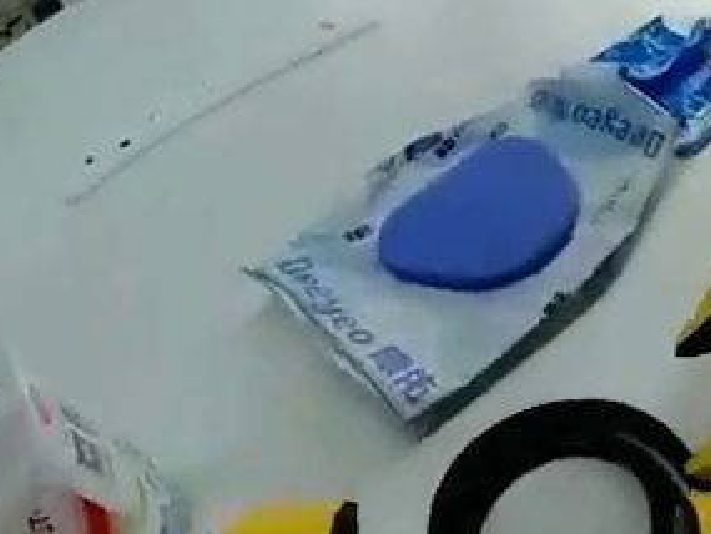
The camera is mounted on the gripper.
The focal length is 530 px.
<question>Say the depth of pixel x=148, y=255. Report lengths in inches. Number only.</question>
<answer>11.4</answer>
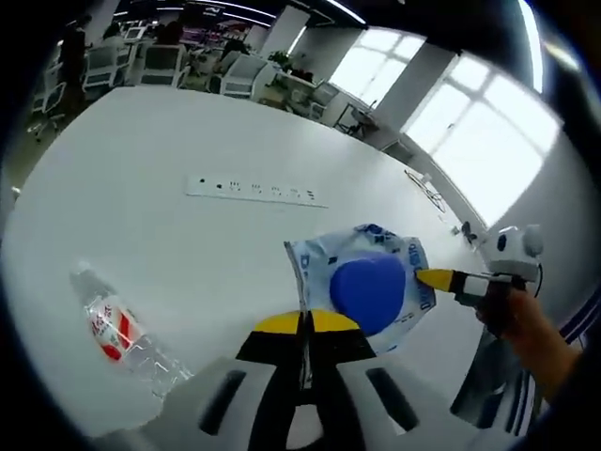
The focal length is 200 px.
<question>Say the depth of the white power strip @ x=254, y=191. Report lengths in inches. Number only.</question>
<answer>13.9</answer>
